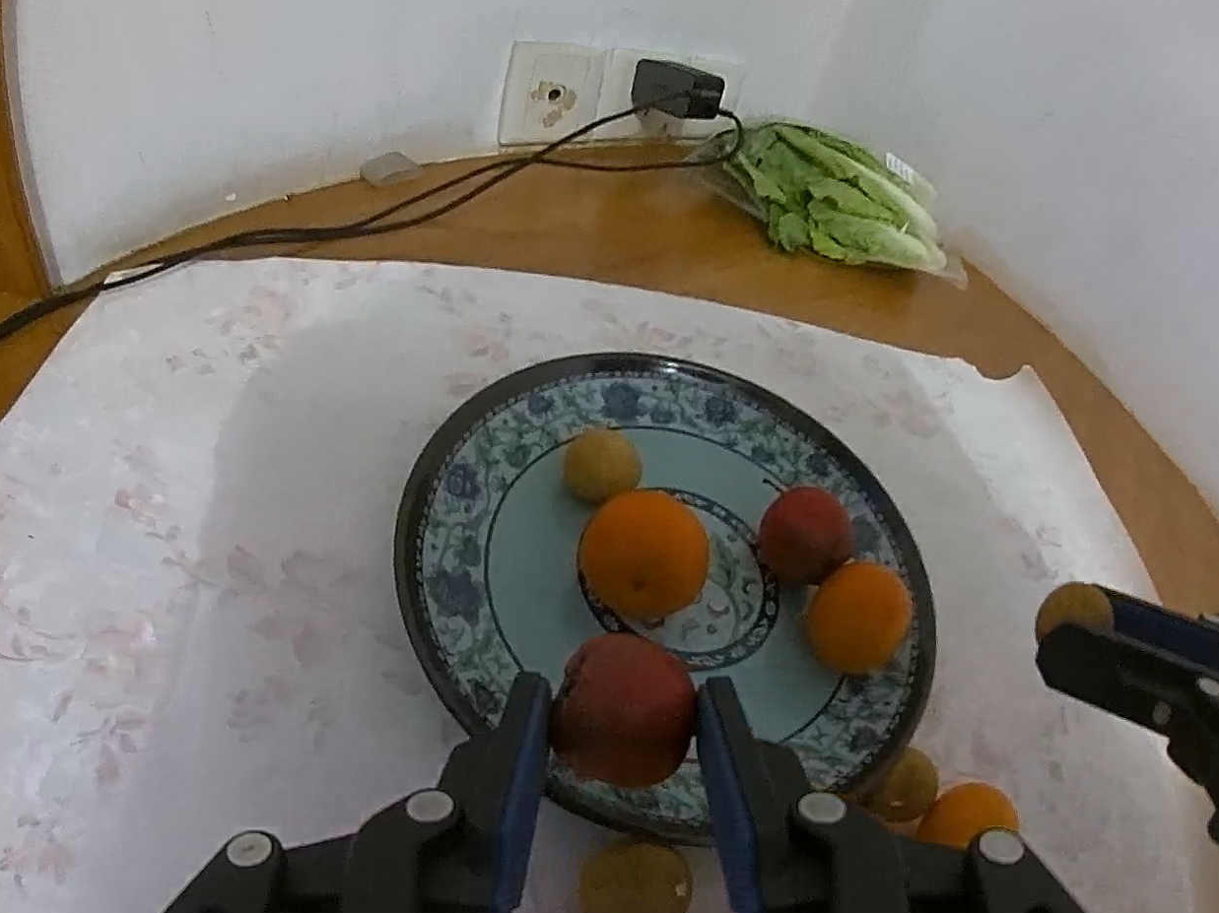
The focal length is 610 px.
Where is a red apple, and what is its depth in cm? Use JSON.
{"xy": [626, 707], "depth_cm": 11.0}
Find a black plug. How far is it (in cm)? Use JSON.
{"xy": [678, 89], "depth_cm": 37.6}
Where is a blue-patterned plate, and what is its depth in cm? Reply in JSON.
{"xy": [446, 545], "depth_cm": 17.2}
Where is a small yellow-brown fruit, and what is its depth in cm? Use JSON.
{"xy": [604, 466], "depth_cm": 18.8}
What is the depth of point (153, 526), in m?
0.16
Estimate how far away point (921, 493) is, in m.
0.26
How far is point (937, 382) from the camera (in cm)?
32.0
